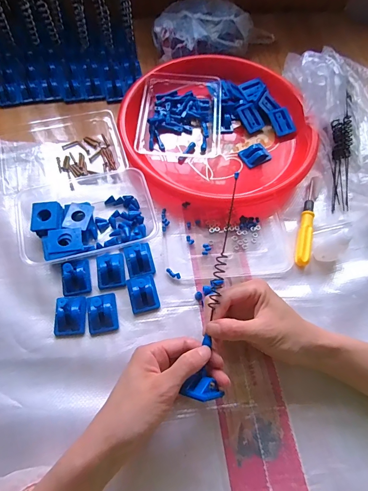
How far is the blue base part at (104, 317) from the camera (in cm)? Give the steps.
Edges: (103, 294), (103, 334)
Physical span parallel to the image plane ≈ 4.6 cm
Span in the image = 334 - 294 = 40 px
Focal length ≈ 320 px
Depth = focal length · physical span / span in the image = 320 · 4.6 / 40 = 36.8 cm
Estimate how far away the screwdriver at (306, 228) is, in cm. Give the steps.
Edges: (313, 177), (303, 267)
Physical span parallel to the image plane ≈ 12.5 cm
Span in the image = √((313 - 303)² + (267 - 177)²) = 91 px
Depth = focal length · physical span / span in the image = 320 · 12.5 / 91 = 44.0 cm
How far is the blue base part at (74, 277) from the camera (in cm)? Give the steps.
Edges: (74, 260), (78, 295)
Physical span parallel to the image plane ≈ 4.3 cm
Span in the image = √((78 - 74)² + (295 - 260)²) = 35 px
Depth = focal length · physical span / span in the image = 320 · 4.3 / 35 = 39.3 cm
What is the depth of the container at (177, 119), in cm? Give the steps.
Edges: (138, 118), (221, 118)
Physical span parallel to the image plane ≈ 13.1 cm
Span in the image = 221 - 138 = 83 px
Depth = focal length · physical span / span in the image = 320 · 13.1 / 83 = 50.5 cm
